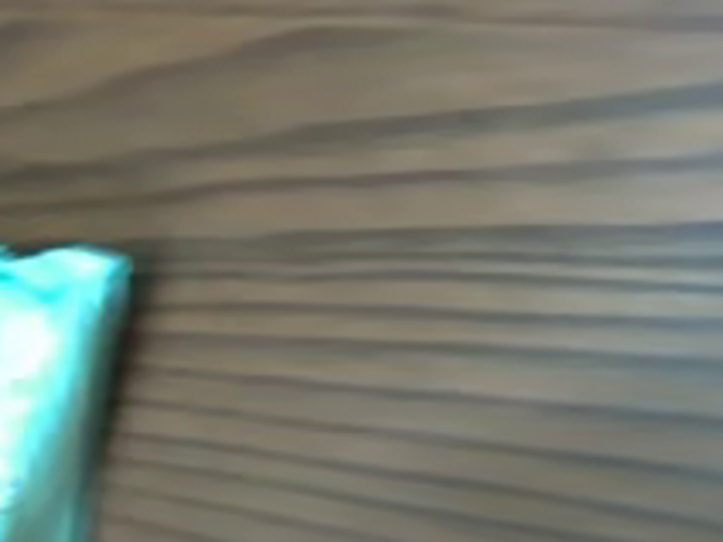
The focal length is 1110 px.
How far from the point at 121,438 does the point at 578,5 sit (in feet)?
0.424

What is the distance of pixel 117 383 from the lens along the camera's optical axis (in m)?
0.244

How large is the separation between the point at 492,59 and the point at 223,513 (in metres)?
0.105

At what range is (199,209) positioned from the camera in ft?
0.773

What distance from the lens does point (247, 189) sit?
23.0cm

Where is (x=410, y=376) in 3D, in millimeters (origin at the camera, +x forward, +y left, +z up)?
(210, -9, -20)

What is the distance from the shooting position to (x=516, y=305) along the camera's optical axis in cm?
20.2

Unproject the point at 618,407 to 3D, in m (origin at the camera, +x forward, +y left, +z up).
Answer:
(0.192, -0.043, -0.024)

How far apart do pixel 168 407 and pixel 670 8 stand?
0.125m

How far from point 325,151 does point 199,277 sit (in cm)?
3.9

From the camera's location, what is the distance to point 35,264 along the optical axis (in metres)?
0.224

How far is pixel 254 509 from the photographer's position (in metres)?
0.224

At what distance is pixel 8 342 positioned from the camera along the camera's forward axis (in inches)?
8.68

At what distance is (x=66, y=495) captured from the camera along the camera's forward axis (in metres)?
0.235

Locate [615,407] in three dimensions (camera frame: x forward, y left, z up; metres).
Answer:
(0.193, -0.043, -0.024)

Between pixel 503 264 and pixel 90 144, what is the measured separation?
103 millimetres

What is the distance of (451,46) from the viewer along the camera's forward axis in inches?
8.32
